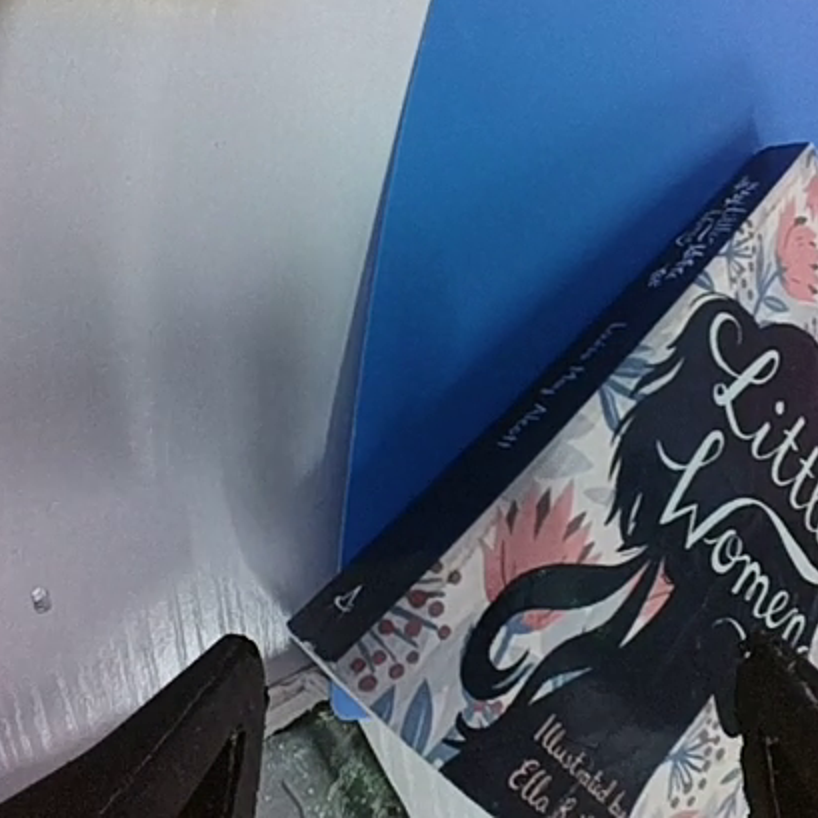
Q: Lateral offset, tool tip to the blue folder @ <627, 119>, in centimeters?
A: Lining my fingers up with the blue folder @ <627, 119> takes a sideways move of 3.0 centimeters to the right.
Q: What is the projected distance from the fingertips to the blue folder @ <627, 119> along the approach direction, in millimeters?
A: The axial distance from the jaws to the blue folder @ <627, 119> is 115 millimeters.
